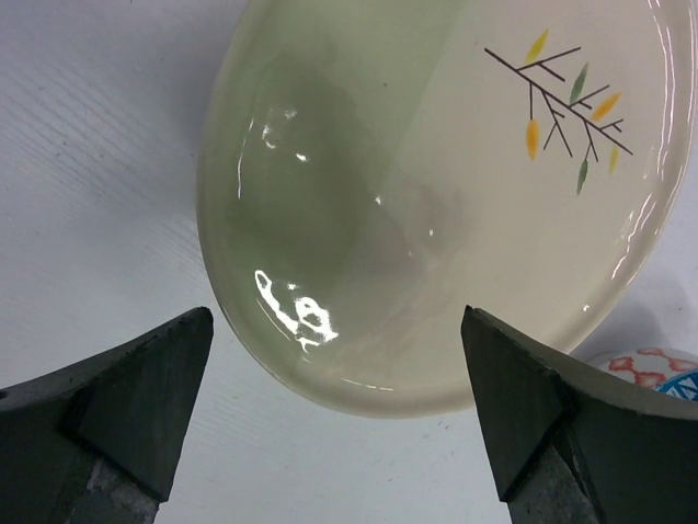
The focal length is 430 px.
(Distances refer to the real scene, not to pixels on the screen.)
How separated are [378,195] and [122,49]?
10.7 cm

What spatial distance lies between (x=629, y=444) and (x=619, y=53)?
16.3 centimetres

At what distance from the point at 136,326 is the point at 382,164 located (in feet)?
0.460

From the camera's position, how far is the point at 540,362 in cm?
8.9

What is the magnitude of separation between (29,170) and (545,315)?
0.772 feet

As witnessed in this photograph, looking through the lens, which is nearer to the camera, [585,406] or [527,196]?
[585,406]

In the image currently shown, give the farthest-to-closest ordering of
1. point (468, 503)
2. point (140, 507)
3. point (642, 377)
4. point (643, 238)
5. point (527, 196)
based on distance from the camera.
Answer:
point (468, 503) → point (642, 377) → point (643, 238) → point (527, 196) → point (140, 507)

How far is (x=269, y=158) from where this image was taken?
14.2 cm

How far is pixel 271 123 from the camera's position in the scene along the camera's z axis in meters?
0.136

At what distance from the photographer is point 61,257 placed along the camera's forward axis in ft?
0.597

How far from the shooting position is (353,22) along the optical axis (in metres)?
0.131

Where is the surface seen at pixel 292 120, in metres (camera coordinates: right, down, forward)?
(-0.018, -0.046, 0.138)

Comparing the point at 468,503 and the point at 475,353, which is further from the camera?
the point at 468,503

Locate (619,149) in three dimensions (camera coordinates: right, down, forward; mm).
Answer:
(119, -49, 184)

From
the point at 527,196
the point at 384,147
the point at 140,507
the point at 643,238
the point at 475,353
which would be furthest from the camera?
the point at 643,238

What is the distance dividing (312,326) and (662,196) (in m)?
0.178

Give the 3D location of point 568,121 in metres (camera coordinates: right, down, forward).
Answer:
(0.089, -0.057, 0.171)

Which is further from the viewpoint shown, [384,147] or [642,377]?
[642,377]

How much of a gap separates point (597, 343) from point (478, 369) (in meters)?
0.215

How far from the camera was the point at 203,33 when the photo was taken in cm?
15.8

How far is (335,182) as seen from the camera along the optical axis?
0.502 feet

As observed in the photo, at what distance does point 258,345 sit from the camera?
160 millimetres

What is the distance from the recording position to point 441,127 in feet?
0.513
